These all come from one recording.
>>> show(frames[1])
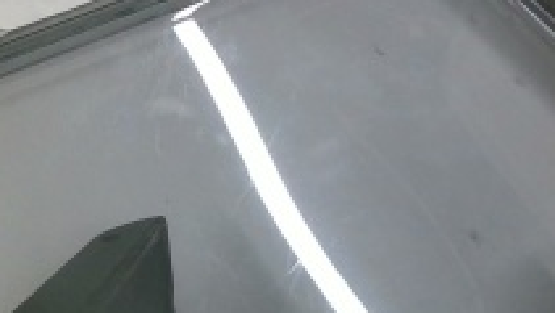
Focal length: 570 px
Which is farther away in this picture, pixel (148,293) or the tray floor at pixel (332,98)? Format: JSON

{"value": "tray floor at pixel (332,98)"}

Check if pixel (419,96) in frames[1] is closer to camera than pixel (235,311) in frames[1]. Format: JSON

{"value": false}

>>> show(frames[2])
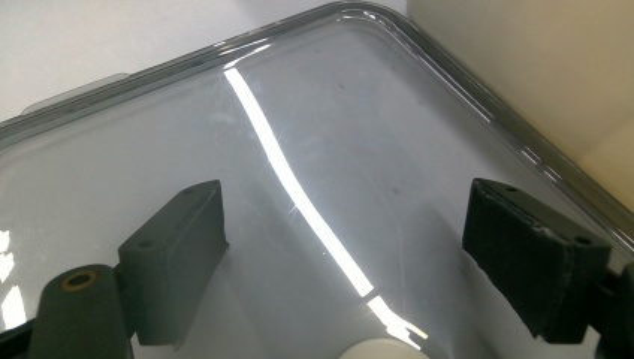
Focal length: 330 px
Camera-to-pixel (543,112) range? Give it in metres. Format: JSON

{"value_m": 0.121}

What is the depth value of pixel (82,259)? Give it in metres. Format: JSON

{"value_m": 0.103}

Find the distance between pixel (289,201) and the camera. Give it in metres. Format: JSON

{"value_m": 0.114}

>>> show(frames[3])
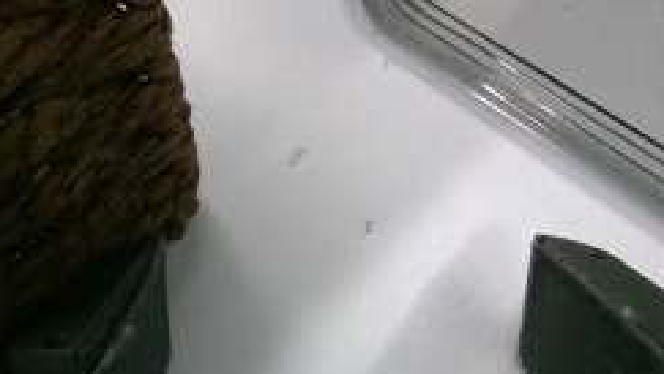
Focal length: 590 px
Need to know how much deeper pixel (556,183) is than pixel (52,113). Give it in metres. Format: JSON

{"value_m": 0.053}

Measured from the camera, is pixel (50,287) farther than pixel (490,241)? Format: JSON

{"value": false}

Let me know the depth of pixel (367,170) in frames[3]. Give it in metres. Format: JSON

{"value_m": 0.125}

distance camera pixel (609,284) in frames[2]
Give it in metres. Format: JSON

{"value_m": 0.061}

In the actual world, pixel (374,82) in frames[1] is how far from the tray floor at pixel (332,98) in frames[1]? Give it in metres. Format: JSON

{"value_m": 0.011}

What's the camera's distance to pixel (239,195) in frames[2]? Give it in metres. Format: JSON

{"value_m": 0.115}

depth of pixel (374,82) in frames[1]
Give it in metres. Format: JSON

{"value_m": 0.137}

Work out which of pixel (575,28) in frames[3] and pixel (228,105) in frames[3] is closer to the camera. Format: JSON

{"value": "pixel (228,105) in frames[3]"}

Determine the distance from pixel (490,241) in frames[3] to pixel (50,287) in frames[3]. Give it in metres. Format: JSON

{"value_m": 0.080}

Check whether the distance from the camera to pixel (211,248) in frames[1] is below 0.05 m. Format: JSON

{"value": false}

